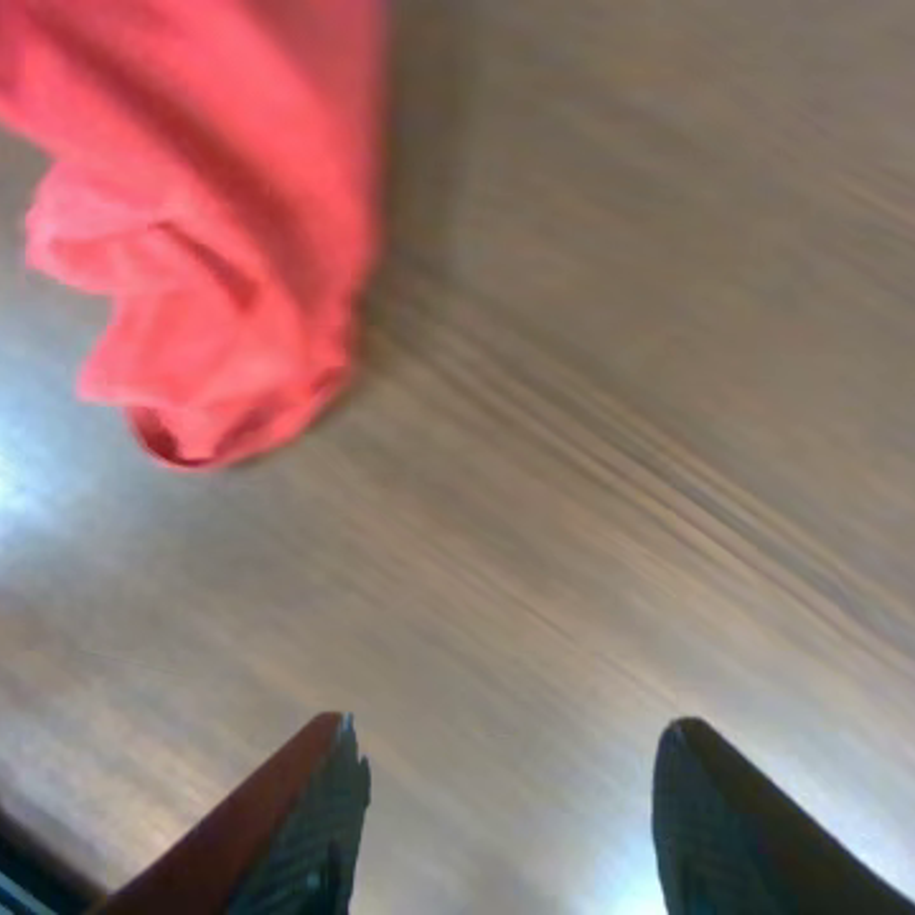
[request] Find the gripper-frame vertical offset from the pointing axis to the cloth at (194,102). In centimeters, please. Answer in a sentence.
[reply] The vertical component of the cloth at (194,102)'s offset from the gripper axis, in the wrist image, is 6.3 centimeters up.
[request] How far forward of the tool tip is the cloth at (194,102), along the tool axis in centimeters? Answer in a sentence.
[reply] Measured along the approach axis, the fingertips are short of the cloth at (194,102) by 31.3 centimeters.
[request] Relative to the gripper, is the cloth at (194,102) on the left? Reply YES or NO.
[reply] YES
